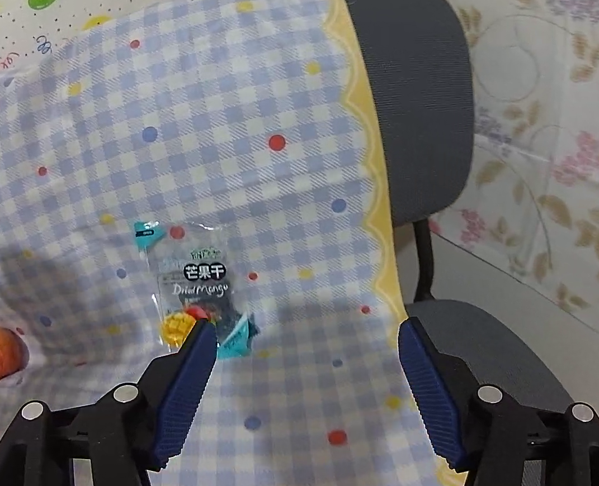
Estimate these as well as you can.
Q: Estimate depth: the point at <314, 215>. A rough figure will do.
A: Depth: 13 inches.
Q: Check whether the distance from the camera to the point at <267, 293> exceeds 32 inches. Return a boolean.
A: False
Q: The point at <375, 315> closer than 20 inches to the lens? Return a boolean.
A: True
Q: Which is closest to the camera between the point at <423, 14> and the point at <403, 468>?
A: I'd say the point at <403, 468>.
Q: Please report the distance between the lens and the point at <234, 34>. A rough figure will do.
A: About 11 inches from the camera.
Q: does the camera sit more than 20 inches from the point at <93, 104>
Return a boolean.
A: False
